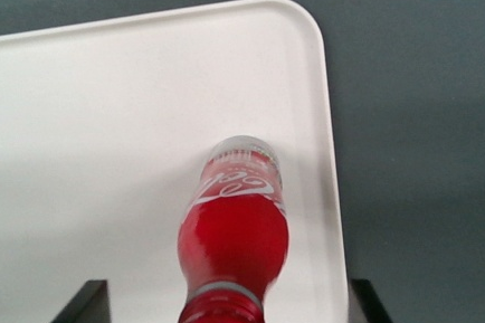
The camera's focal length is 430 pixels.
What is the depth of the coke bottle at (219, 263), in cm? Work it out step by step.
Real span: about 4.3 cm
Endpoints: (179, 255), (277, 275)
Span in the image = sqrt((277 - 179)^2 + (275 - 255)^2) = 100 px
Depth = focal length * real span / span in the image = 430 * 4.3 / 100 = 18.5 cm
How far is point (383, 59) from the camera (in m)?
0.293
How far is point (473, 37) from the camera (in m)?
0.290
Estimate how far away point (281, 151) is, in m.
0.304
